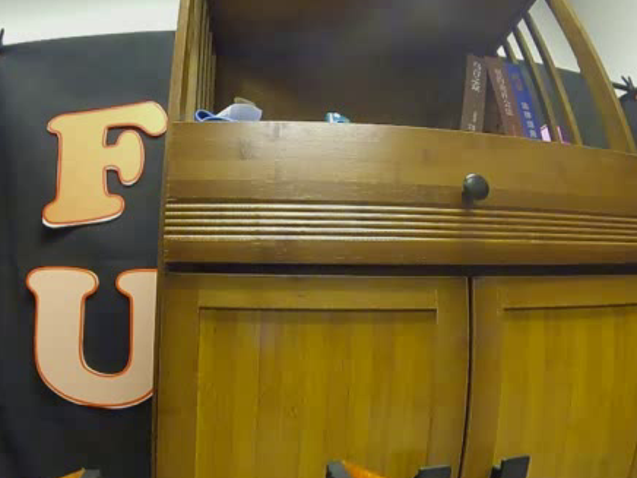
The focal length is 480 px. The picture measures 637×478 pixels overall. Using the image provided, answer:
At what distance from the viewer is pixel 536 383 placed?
0.38 m

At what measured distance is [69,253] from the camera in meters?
0.81

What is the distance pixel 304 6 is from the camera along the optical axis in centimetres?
75.2

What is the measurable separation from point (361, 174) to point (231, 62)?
0.57 metres

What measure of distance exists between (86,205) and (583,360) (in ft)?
2.85

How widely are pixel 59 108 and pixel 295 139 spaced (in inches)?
30.63

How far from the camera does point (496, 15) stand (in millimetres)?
749

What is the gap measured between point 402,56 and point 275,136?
621 millimetres

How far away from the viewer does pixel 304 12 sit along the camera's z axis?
2.526ft

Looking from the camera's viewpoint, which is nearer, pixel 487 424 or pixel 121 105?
pixel 487 424

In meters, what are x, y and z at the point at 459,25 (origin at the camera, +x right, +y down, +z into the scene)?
(0.296, -0.458, 0.793)

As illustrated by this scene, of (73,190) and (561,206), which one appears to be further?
(73,190)

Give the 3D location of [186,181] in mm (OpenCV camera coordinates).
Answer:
(-113, -57, 390)

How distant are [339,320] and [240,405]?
11.4cm

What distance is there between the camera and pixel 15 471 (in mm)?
688

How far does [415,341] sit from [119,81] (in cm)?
93.8

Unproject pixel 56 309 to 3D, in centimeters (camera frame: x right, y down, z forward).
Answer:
(-48.5, 14.9, 76.4)

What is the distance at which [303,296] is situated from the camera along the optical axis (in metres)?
0.39

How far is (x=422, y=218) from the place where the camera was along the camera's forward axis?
40.8 cm

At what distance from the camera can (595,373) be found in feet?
1.31

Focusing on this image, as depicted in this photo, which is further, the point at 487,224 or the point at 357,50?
the point at 357,50
